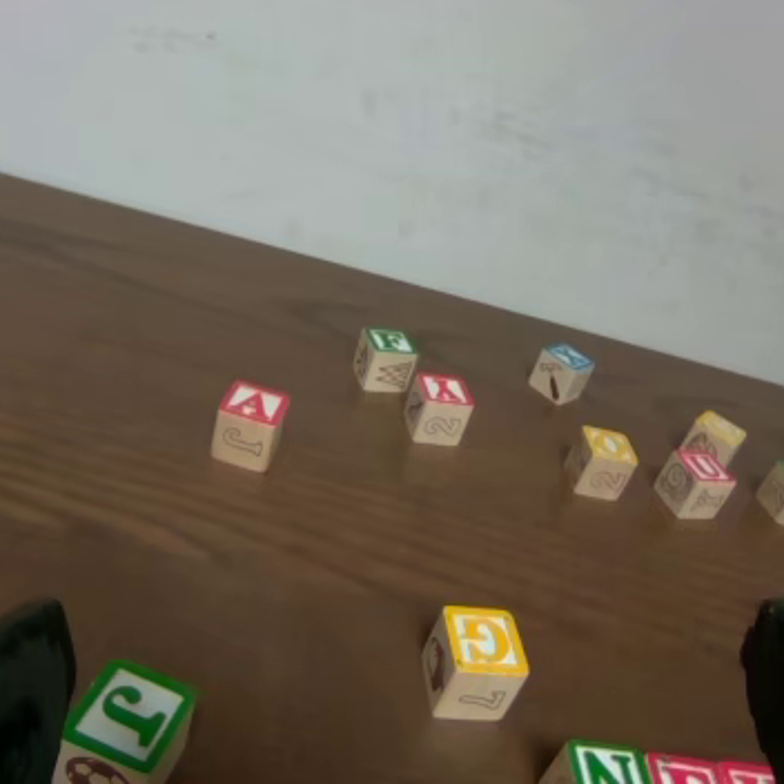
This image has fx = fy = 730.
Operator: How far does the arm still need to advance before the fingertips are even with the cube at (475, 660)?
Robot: 128 millimetres.
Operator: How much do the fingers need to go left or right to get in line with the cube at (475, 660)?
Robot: Right: 28 millimetres.
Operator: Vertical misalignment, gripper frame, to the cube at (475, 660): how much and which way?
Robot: Down: 141 millimetres.
